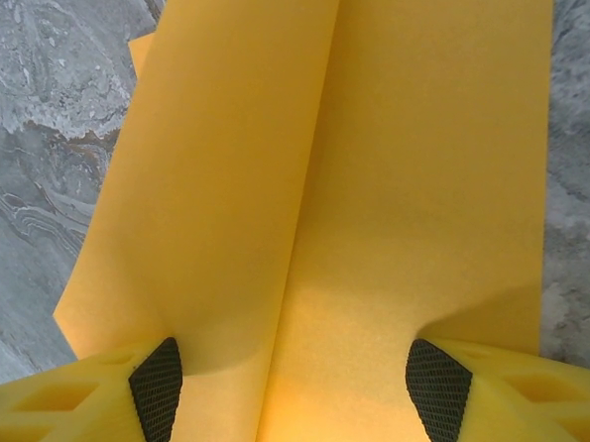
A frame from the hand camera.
**To get the paper plane at column 423, row 166 straight ahead of the gripper, up or down in its camera view? Use a full sentence.**
In this camera frame, the fingers aim at the paper plane at column 423, row 166 once they move up.

**In order to align with the paper plane at column 423, row 166, should the arm translate left or right? Use a full sentence.**
Relative to the end effector, the paper plane at column 423, row 166 falls on the right.

